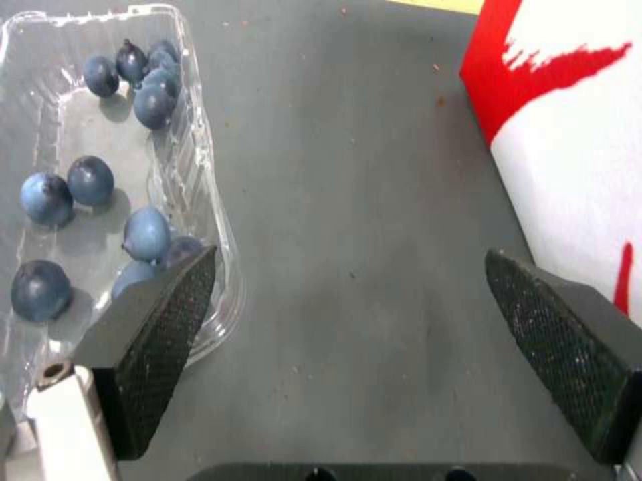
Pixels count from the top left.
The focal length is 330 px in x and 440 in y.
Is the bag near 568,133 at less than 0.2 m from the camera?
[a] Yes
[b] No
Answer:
[a]
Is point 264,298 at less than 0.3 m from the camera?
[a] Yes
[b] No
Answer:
[a]
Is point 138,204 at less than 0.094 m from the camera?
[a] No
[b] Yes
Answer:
[a]
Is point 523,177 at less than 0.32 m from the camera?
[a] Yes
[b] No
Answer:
[a]
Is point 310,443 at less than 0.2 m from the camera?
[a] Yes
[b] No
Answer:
[a]
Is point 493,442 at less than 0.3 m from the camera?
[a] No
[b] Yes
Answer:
[b]
